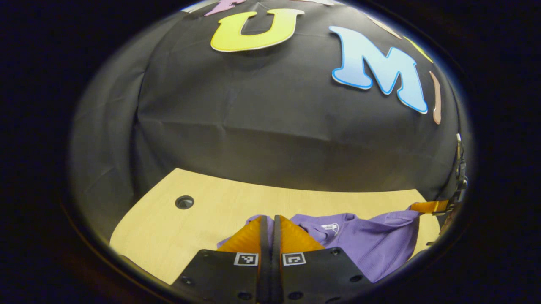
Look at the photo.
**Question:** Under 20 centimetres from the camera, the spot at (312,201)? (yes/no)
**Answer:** no

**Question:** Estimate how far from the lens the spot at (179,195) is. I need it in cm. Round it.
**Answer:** 33 centimetres from the camera.

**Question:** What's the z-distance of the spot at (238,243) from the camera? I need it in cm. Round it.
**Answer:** 8 centimetres, roughly.

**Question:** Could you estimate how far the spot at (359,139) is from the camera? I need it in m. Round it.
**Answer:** 0.34 metres or so.

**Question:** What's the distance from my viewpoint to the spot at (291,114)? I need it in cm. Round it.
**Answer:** Close to 35 centimetres.

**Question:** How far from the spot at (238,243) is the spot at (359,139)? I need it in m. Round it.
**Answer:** About 0.42 metres apart.

